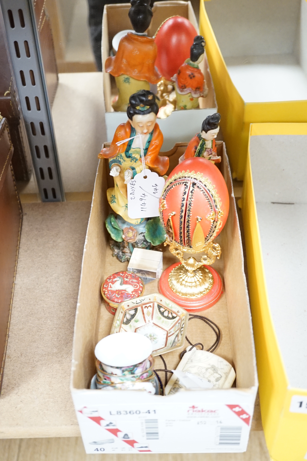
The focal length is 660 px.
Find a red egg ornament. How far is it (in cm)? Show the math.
Position in the image: (193, 232)
Endpoints: (190, 311), (196, 157)
Size in the image = √((196 - 190)² + (311 - 157)²) = 154 px
Physical size ≈ 17.6 cm
Depth = focal length × physical size / size in the image = 660 × 17.6 / 154 = 75.4 cm
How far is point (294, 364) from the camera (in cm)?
75.1
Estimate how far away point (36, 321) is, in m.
0.808
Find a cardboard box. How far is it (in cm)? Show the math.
Position in the image: (183, 406)
Endpoints: (163, 153), (170, 450)
Size in the image = √((170 - 163)² + (450 - 153)²) = 297 px
Physical size ≈ 30.6 cm
Depth = focal length × physical size / size in the image = 660 × 30.6 / 297 = 68.0 cm
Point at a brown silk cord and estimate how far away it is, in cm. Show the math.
Position in the image: (183, 352)
Endpoints: (158, 377), (215, 323)
Size in the image = √((215 - 158)² + (377 - 323)²) = 79 px
Physical size ≈ 9.4 cm
Depth = focal length × physical size / size in the image = 660 × 9.4 / 79 = 78.5 cm
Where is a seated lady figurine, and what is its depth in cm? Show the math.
Position in the image: (128, 171)
Endpoints: (127, 259), (141, 91)
Size in the image = √((141 - 127)² + (259 - 91)²) = 169 px
Physical size ≈ 21.1 cm
Depth = focal length × physical size / size in the image = 660 × 21.1 / 169 = 82.4 cm
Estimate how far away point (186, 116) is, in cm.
89.1
